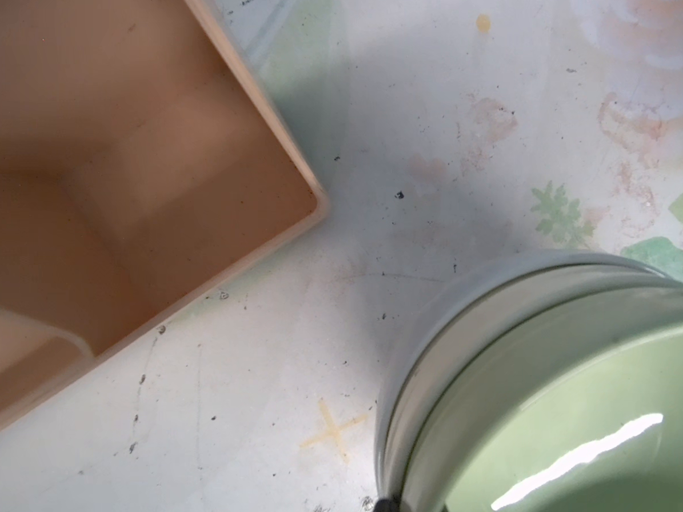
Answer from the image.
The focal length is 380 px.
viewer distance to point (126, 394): 182 mm
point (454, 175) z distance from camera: 161 mm
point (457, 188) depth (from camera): 162 mm
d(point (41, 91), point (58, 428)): 136 mm
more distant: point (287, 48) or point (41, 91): point (287, 48)
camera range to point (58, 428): 186 mm
